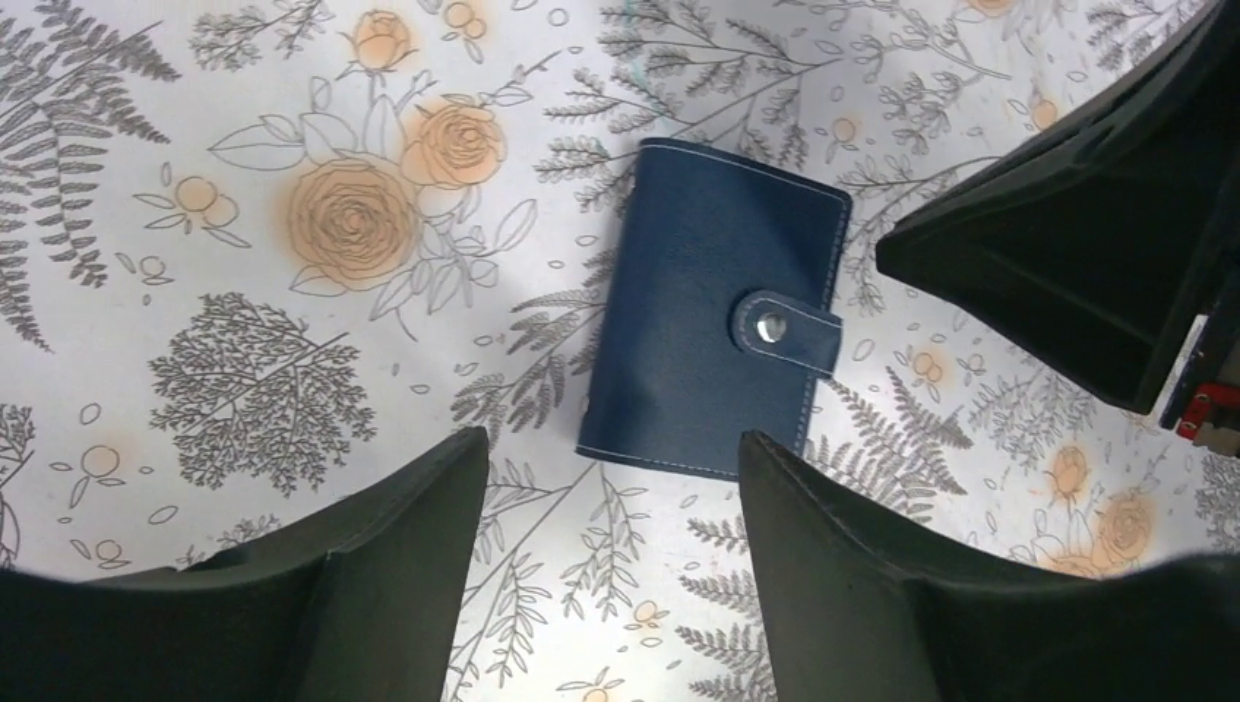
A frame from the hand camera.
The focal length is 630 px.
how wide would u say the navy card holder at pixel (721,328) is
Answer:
Approximately 8.0 cm.
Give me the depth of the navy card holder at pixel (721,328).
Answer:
Approximately 20.4 cm.
